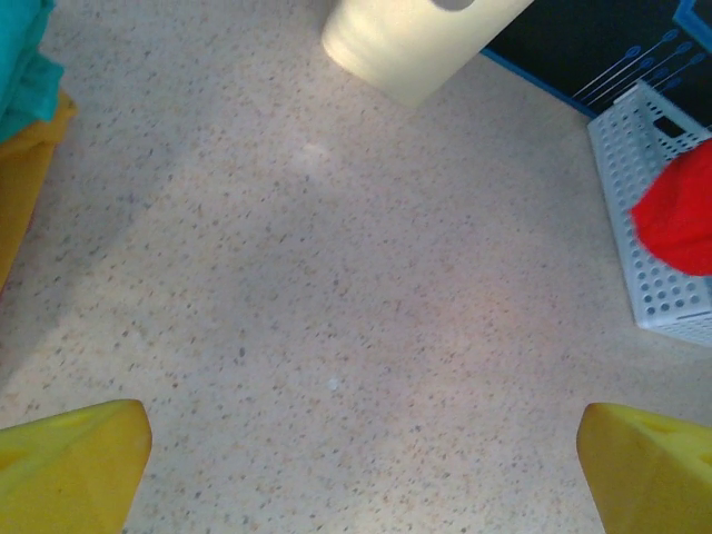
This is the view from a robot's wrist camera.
The z-distance from the camera to the surface at (185, 134) is 29.0 centimeters.
The distance between the lens and the surface at (595, 37) is 57.1 centimeters.
In camera coordinates, the surface at (223, 211) has a depth of 28.4 centimeters.
In camera coordinates, the surface at (689, 407) has a depth of 50.7 centimeters.
From the viewpoint of this photo, the surface at (295, 236) is 30.7 centimeters away.
From the look of it, the surface at (388, 22) is 35.0 centimeters from the camera.
